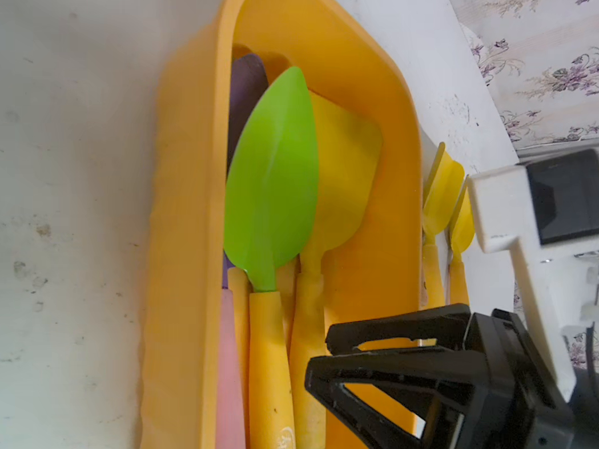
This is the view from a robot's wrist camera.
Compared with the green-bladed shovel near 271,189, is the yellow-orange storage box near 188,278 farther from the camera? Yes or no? No.
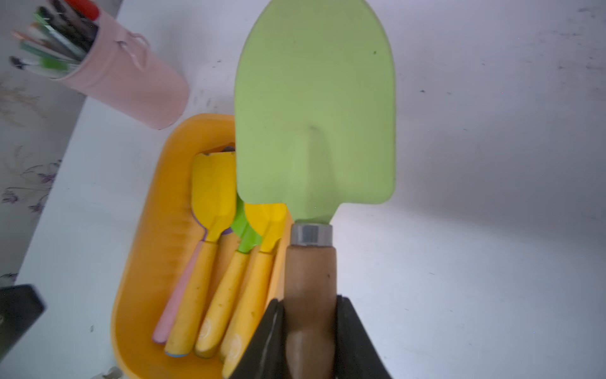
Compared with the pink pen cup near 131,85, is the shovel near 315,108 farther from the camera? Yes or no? No.
